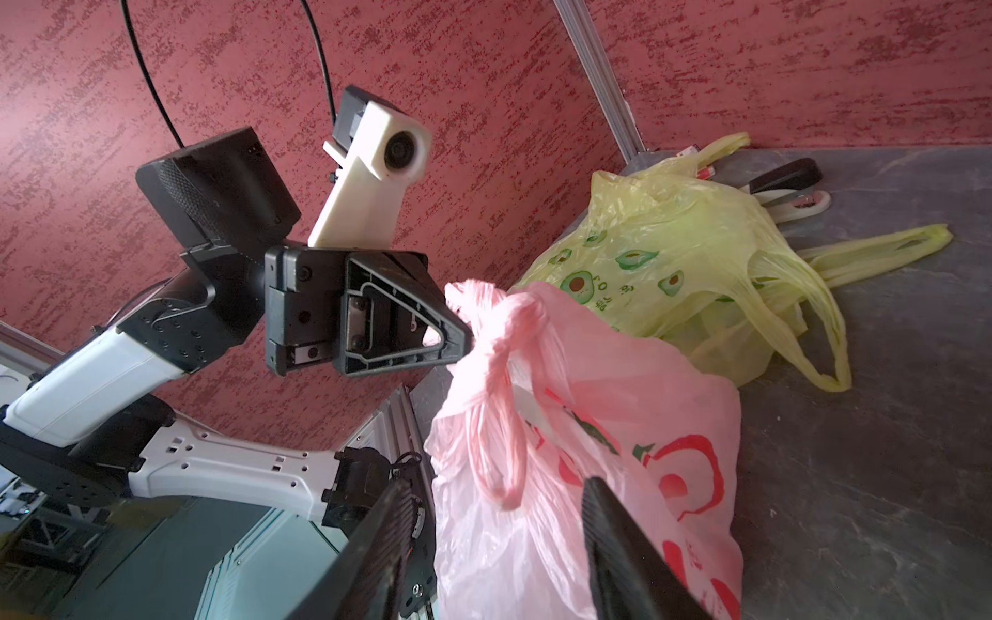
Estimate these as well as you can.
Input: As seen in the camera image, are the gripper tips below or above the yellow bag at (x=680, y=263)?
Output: In the camera image, the gripper tips are below the yellow bag at (x=680, y=263).
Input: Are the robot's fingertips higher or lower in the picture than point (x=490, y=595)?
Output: The robot's fingertips are higher in the picture.
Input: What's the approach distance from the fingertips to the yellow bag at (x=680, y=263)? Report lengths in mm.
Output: 368 mm more.
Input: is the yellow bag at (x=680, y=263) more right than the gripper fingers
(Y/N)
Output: Y
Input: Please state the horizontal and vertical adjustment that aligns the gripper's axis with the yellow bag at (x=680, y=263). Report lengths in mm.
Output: Move the gripper 245 mm to the right and 72 mm down.
